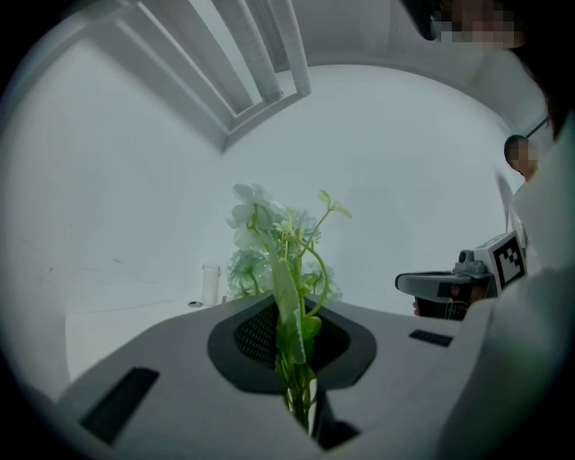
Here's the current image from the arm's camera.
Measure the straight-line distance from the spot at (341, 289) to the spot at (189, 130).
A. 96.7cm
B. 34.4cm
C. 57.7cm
A
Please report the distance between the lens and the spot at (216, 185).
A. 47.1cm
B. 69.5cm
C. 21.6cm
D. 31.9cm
B
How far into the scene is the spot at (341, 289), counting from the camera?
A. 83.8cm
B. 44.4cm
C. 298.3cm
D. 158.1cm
B
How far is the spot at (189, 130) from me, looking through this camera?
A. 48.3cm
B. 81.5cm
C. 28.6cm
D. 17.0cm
A
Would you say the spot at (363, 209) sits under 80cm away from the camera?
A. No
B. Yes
B
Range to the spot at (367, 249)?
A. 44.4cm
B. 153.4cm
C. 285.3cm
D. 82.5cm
A
